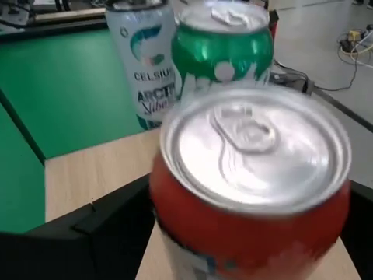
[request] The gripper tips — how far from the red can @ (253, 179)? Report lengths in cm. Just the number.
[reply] 4.1
